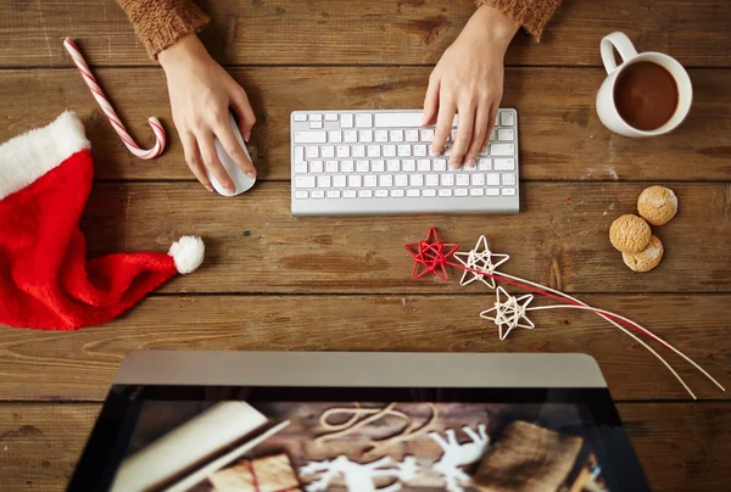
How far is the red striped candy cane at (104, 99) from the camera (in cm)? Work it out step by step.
Edges: (70, 37), (151, 159)
Actual size ≈ 19.8 cm
Size in the image = √((151 - 70)² + (159 - 37)²) = 146 px
Focal length ≈ 550 px
Distance = focal length × actual size / size in the image = 550 × 19.8 / 146 = 74.6 cm
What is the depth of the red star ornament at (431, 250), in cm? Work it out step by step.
Edges: (434, 227), (434, 275)
Actual size ≈ 6.5 cm
Size in the image = 275 - 227 = 48 px
Distance = focal length × actual size / size in the image = 550 × 6.5 / 48 = 74.5 cm
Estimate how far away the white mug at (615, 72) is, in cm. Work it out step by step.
Edges: (624, 33), (624, 136)
Actual size ≈ 13.3 cm
Size in the image = 136 - 33 = 103 px
Distance = focal length × actual size / size in the image = 550 × 13.3 / 103 = 71.0 cm
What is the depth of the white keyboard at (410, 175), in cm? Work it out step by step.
Edges: (290, 162), (518, 160)
Actual size ≈ 30.2 cm
Size in the image = √((518 - 290)² + (162 - 160)²) = 228 px
Distance = focal length × actual size / size in the image = 550 × 30.2 / 228 = 72.9 cm
